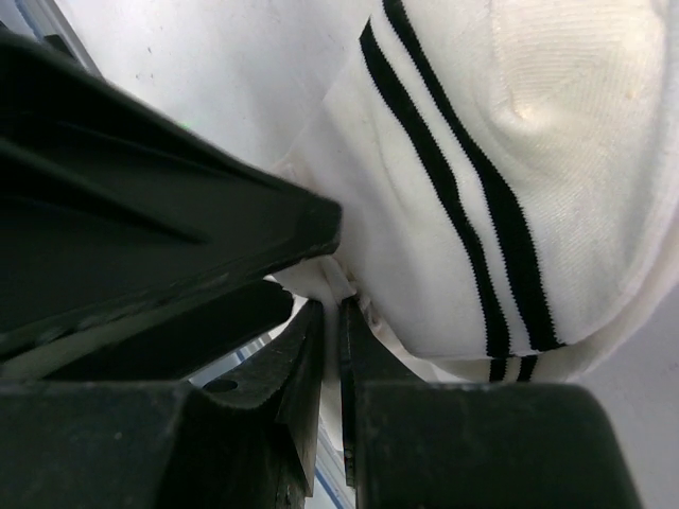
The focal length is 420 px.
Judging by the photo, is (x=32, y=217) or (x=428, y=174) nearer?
(x=32, y=217)

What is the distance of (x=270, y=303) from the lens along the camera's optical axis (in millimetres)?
153

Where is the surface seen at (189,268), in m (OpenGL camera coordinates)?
(-0.033, -0.003, -0.085)

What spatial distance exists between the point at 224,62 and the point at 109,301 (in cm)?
11.3

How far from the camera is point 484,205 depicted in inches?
3.74

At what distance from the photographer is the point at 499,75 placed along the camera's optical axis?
0.079 metres

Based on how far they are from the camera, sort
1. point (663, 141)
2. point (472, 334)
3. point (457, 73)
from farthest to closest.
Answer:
point (472, 334)
point (457, 73)
point (663, 141)

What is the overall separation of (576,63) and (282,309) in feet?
0.387

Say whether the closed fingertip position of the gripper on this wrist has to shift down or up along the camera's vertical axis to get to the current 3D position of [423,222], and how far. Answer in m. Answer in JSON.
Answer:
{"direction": "up", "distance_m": 0.027}

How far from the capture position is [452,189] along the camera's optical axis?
10.0 cm

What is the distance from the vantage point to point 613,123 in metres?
0.068

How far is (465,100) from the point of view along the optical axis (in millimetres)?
87

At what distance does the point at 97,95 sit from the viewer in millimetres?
88

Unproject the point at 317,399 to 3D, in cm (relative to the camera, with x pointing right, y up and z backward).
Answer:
(-0.9, -4.4, -12.5)

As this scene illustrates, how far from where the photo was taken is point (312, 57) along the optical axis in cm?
11.7

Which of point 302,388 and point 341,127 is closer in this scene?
point 302,388

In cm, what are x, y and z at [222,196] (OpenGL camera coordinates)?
(-3.0, 1.3, -9.8)

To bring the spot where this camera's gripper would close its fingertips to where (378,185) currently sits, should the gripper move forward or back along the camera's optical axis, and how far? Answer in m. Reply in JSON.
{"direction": "back", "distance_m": 0.029}

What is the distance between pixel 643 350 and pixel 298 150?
0.368 ft

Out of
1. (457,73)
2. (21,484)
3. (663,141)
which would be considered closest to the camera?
(21,484)

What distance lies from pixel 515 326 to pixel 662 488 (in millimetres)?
49

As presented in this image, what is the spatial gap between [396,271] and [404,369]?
0.047m

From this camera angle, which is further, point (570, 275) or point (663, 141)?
point (570, 275)

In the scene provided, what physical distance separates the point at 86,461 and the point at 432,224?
0.093 meters

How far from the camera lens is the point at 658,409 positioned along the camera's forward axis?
3.45 inches

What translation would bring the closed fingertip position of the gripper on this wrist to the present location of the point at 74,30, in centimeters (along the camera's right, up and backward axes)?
(-18.3, 17.1, -13.4)

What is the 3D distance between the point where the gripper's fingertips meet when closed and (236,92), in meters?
0.088
